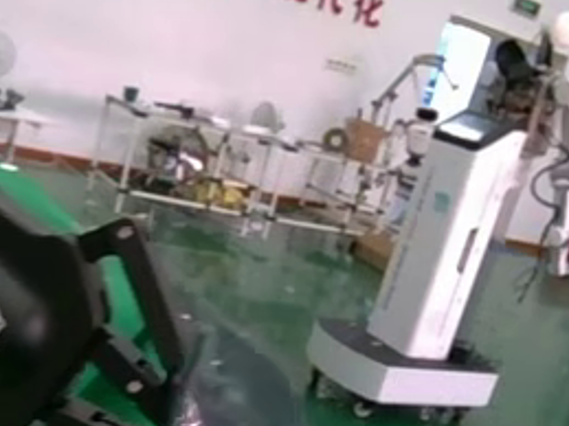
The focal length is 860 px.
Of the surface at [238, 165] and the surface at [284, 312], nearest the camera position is the surface at [284, 312].
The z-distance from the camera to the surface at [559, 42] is 336 centimeters.
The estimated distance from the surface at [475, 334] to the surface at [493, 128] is 220 centimeters.
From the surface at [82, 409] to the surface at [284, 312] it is 428 centimeters.
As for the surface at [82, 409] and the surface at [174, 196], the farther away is the surface at [174, 196].
